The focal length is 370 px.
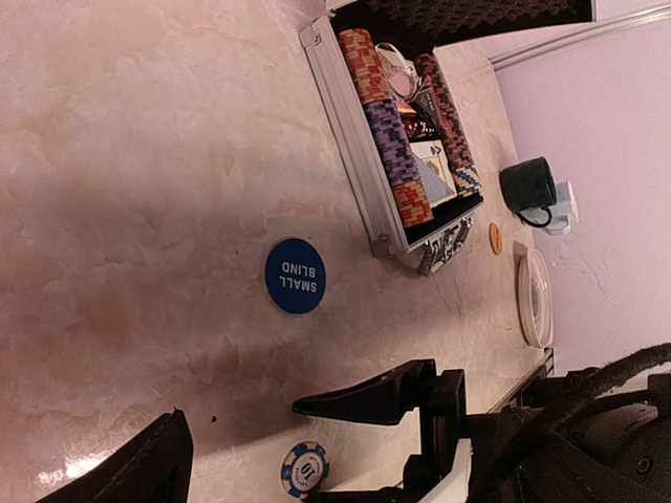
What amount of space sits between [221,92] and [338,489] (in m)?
0.287

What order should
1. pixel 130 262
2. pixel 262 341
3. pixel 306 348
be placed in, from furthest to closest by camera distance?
pixel 306 348 > pixel 262 341 > pixel 130 262

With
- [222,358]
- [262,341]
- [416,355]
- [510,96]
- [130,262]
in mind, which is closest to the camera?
[130,262]

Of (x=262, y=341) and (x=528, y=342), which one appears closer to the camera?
(x=262, y=341)

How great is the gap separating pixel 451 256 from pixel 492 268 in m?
0.158

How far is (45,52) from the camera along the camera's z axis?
13.3cm

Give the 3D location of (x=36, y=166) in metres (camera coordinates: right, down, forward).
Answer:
(-0.141, -0.041, 0.131)

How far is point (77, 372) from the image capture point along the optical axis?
13.4 cm

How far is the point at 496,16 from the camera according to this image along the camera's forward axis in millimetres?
321

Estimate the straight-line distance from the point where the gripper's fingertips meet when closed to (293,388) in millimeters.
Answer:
136

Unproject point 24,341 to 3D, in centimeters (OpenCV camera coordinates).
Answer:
(-13.6, 3.9, 11.8)

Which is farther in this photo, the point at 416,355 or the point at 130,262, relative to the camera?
the point at 416,355

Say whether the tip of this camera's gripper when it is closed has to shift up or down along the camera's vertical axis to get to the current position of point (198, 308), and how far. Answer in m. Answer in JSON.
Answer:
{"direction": "up", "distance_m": 0.021}

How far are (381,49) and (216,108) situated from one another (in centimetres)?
18.1

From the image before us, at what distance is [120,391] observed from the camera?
147mm

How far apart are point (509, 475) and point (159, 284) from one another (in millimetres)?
170

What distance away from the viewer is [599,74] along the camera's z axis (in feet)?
2.153

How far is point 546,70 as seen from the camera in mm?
751

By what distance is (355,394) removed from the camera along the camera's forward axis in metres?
0.197

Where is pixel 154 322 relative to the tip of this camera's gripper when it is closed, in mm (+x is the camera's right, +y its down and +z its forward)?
(-92, -16, 73)

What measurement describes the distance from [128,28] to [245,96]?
93mm

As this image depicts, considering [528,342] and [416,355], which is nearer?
[416,355]

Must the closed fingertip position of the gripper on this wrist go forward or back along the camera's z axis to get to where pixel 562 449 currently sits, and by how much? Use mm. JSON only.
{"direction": "back", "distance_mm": 31}

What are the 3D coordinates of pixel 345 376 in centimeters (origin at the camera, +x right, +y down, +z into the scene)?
(0.6, 9.0, 25.7)

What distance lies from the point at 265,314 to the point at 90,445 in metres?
0.126

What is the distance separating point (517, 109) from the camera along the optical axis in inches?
32.03

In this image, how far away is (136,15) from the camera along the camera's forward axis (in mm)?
174
